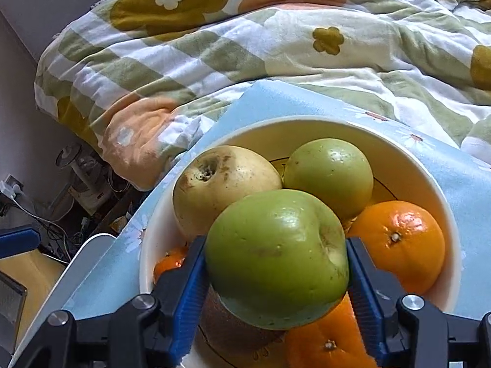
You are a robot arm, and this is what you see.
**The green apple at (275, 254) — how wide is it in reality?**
5 cm

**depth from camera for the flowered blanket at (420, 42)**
51 cm

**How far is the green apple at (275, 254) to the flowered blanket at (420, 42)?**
59 cm

